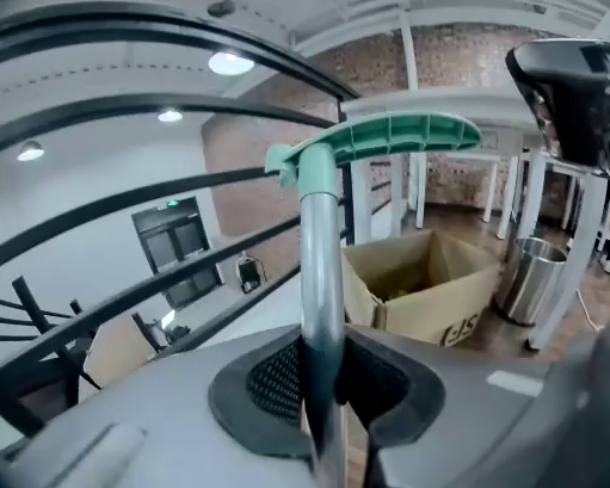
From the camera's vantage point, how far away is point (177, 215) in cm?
490.2

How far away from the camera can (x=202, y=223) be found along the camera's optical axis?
18.332 feet

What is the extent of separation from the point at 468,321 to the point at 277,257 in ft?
13.464

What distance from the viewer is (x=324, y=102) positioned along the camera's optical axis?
234.9 cm

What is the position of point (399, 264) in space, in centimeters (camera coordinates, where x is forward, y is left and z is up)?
(67.1, -38.1, -8.4)

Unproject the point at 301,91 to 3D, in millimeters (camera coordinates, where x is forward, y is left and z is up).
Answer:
(2469, 100, 2553)

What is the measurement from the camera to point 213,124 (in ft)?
13.833

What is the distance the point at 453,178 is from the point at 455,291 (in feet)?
7.602

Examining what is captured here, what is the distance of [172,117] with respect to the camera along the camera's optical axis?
3052 millimetres

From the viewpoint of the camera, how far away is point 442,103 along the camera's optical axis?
32.0 centimetres

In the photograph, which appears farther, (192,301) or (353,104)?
(192,301)

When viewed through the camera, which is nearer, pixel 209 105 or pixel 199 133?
pixel 209 105

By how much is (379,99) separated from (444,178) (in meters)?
2.200

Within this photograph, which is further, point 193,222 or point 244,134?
point 193,222

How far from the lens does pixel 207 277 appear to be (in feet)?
19.567

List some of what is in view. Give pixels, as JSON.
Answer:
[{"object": "metal bin", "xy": [530, 279]}, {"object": "cardboard box", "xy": [425, 285]}, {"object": "metal pole", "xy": [321, 259]}, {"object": "handle", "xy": [384, 140]}]

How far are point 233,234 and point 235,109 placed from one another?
5524mm

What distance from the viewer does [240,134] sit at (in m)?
3.688
